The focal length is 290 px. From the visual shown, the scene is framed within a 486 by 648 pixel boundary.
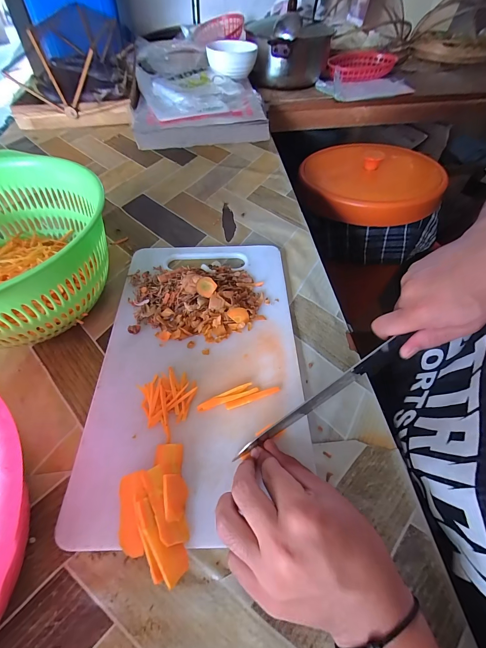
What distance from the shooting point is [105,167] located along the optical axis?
543 millimetres

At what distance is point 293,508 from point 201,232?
1.212ft

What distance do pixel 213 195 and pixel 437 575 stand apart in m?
0.519

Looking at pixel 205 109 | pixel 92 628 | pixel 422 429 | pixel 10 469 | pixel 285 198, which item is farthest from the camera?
pixel 205 109

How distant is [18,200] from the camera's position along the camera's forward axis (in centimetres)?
33.6

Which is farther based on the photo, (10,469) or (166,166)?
(166,166)

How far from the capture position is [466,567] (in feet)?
0.629

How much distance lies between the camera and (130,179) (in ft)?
1.681

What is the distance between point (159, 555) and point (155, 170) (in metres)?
0.575

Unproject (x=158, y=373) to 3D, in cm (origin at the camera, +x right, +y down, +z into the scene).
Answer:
(-8.6, 5.0, 28.8)

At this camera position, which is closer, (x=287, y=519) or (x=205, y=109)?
(x=287, y=519)

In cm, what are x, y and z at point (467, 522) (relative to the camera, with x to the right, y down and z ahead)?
(13.7, 12.1, 18.4)

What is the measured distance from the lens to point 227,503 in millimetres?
195

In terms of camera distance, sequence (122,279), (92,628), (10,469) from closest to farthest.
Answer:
1. (10,469)
2. (92,628)
3. (122,279)

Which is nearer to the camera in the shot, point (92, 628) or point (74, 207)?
point (92, 628)

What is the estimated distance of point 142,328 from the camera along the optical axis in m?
0.319

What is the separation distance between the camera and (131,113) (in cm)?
62.5

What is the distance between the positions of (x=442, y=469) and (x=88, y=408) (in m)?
0.297

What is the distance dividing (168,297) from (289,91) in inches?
30.67

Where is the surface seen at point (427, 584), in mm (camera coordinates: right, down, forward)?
(126, 178, 206)

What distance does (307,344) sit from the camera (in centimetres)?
32.0

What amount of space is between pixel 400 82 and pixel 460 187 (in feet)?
2.526

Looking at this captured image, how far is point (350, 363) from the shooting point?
1.014 feet
